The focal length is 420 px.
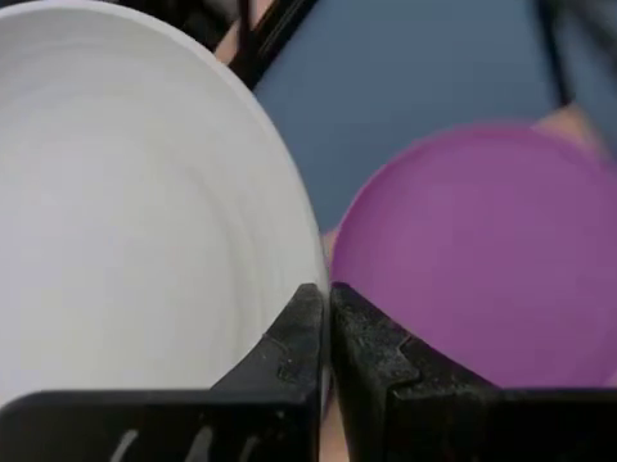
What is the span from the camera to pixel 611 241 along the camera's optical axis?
22.2 centimetres

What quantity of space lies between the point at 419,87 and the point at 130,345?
15.24 inches

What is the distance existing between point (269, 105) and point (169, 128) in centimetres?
47.9

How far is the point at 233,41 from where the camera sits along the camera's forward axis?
0.695m

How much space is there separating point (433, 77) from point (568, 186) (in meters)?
0.225

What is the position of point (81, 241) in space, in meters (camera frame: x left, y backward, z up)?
(0.082, -0.147, -0.004)

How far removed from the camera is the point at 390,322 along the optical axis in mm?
81

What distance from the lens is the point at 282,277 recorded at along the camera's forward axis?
0.124 meters

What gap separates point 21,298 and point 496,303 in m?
0.245

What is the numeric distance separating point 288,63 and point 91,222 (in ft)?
1.667

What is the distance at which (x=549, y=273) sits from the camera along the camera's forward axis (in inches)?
9.46

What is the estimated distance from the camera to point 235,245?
0.134 meters

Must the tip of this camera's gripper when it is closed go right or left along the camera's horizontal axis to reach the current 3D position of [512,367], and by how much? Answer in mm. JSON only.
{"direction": "right", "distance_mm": 107}

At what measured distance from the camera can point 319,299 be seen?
93 millimetres

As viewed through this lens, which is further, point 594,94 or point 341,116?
point 341,116

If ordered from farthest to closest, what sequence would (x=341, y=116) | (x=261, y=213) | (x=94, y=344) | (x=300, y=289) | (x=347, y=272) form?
(x=341, y=116) → (x=347, y=272) → (x=94, y=344) → (x=261, y=213) → (x=300, y=289)

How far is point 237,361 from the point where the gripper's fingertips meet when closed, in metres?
0.043

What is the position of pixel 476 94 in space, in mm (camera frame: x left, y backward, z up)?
(-154, -389, 126)

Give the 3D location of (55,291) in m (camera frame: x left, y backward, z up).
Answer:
(0.093, -0.149, -0.023)

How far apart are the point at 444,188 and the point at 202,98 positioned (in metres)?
0.219

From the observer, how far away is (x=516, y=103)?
36.2 centimetres

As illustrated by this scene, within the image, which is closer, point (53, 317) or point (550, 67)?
point (53, 317)

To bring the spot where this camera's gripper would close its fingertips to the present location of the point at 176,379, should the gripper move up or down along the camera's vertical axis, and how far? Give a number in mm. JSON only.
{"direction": "down", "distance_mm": 30}

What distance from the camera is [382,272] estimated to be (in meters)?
0.310

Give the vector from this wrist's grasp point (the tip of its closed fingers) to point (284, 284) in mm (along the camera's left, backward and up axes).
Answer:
(13, -13, 4)

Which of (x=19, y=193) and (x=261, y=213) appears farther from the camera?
(x=19, y=193)

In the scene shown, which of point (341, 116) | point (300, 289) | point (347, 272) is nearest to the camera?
point (300, 289)
